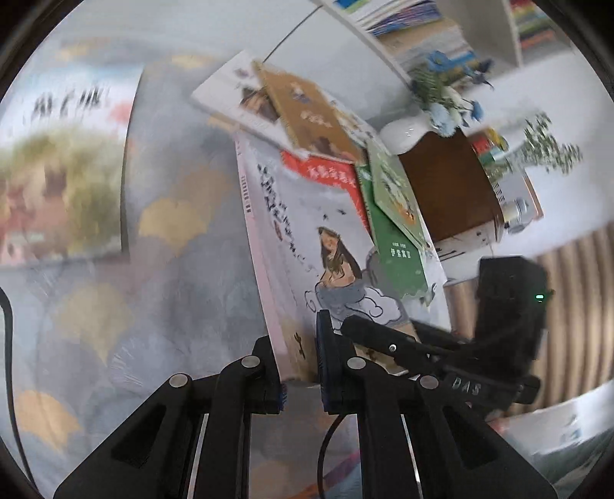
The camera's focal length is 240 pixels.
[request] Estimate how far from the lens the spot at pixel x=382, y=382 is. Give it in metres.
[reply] 0.068 metres.
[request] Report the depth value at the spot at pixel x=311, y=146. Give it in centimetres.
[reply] 28.3 centimetres.
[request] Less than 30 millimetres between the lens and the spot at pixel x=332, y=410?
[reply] Nope.
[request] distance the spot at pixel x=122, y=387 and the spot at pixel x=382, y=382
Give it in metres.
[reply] 0.146 metres.
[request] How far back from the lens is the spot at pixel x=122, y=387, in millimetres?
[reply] 95 millimetres.
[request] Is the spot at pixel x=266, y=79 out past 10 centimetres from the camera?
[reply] Yep.
